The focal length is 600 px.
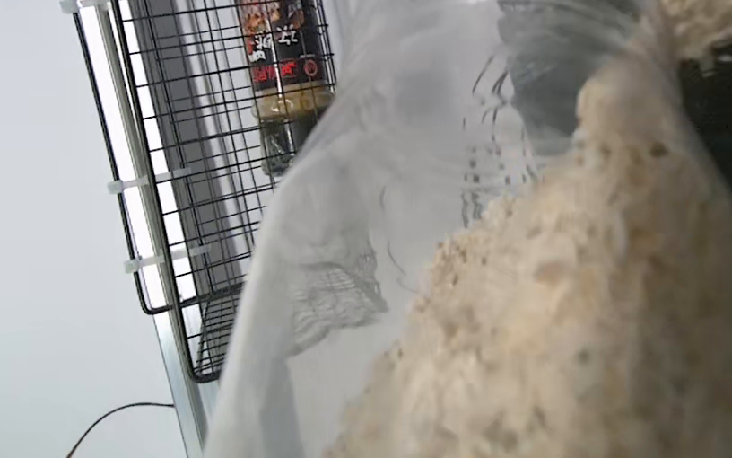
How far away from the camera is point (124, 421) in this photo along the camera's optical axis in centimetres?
46.9

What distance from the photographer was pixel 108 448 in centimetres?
47.1

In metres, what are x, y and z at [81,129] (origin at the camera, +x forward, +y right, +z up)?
(0.427, -0.178, 0.064)

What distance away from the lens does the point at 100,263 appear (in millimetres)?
446

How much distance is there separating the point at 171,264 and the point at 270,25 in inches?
7.10

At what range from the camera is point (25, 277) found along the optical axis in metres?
0.443

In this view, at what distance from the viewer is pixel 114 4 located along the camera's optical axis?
0.382 metres

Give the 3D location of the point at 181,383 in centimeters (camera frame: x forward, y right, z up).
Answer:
(46.7, -11.9, -9.4)

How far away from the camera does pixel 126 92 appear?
15.69 inches

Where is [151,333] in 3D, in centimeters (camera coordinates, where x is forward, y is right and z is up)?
(46.1, -13.9, -6.1)

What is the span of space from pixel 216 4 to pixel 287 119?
0.556 ft

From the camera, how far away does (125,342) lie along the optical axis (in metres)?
0.459

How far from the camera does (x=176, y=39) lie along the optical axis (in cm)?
41.3

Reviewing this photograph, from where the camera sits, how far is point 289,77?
28.4 cm
